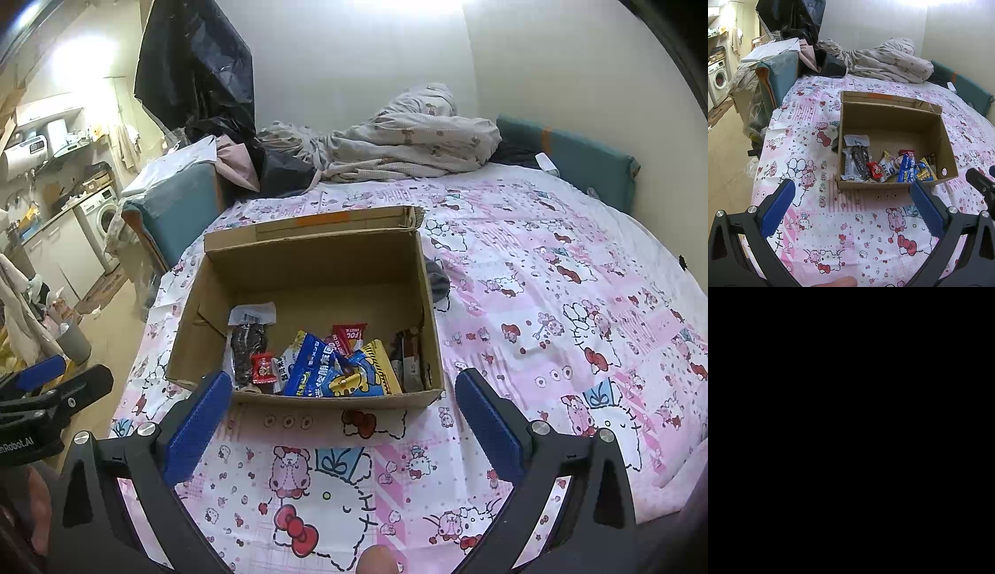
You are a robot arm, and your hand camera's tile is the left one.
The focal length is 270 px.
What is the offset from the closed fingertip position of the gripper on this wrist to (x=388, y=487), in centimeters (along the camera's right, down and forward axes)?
(4.4, 15.1, 8.4)

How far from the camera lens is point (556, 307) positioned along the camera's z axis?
321mm

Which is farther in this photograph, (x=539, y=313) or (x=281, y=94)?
(x=281, y=94)

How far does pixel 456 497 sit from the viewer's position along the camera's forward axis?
0.612 feet

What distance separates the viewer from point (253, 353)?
33.6cm

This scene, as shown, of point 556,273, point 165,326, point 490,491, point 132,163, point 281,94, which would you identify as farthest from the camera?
point 132,163

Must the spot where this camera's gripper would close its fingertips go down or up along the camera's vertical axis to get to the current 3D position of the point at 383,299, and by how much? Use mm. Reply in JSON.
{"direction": "up", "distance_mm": 28}

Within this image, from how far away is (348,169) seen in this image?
3.205 feet

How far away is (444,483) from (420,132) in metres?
1.033

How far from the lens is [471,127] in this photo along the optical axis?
817 millimetres

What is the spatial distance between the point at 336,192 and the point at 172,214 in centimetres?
55.4

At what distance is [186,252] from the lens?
0.652 m

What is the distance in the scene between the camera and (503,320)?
0.332 m

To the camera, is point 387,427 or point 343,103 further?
point 343,103

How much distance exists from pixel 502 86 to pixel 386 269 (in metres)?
1.589

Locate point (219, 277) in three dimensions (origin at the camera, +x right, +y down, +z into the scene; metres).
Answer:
(-0.179, -0.024, 0.368)

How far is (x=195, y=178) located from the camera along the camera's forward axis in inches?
28.26

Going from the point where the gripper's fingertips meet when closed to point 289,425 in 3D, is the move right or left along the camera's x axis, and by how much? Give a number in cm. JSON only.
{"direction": "left", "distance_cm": 6.2}

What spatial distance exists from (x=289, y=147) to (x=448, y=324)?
1.061 m

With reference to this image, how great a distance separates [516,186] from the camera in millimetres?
747

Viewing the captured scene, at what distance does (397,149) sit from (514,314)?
823 mm

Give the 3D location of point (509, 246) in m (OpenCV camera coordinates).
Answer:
(0.338, -0.096, 0.475)

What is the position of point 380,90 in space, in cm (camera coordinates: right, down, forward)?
(22.7, -122.3, 129.2)

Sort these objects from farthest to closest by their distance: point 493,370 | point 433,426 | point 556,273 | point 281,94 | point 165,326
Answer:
point 281,94, point 165,326, point 556,273, point 493,370, point 433,426

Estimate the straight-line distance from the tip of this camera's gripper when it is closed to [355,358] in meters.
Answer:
0.151

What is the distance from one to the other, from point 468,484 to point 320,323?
27.2 cm

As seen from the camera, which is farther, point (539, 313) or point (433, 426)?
point (539, 313)
